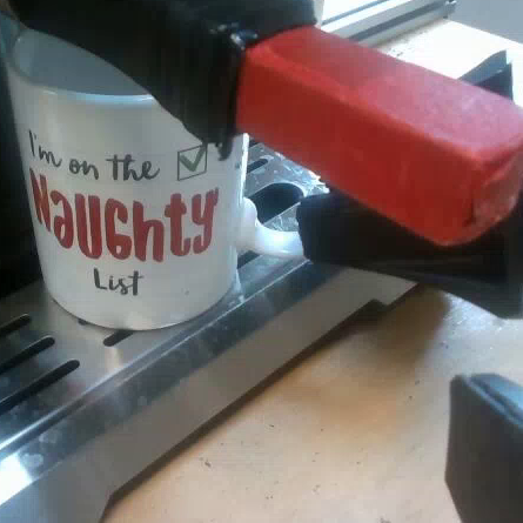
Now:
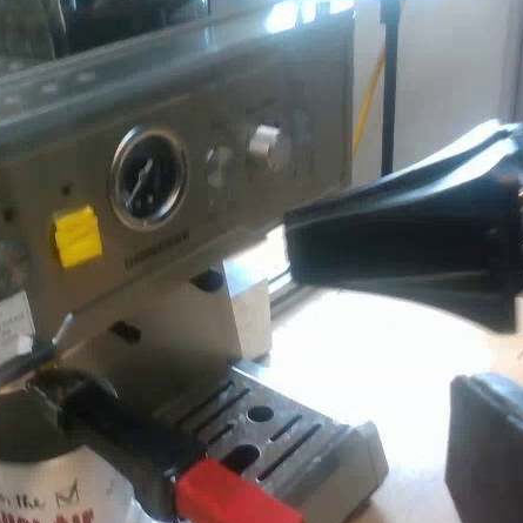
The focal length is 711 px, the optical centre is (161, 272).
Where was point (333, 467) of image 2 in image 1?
hidden
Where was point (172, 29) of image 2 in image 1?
out of view
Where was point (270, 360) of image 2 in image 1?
hidden
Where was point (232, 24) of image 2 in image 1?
out of view
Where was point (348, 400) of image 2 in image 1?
hidden
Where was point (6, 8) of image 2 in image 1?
out of view
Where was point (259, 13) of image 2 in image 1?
out of view
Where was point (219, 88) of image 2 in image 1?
out of view
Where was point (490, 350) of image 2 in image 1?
out of view
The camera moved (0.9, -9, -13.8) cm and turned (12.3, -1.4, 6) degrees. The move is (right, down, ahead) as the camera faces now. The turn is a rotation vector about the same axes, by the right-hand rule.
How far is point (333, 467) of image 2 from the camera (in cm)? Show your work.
Same point in image 1: hidden, so can't triangulate
Depth by eye ~ 45.7 cm
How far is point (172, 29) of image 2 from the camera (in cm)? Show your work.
Same point in image 1: out of view, so can't triangulate
Depth by eye ~ 33.1 cm
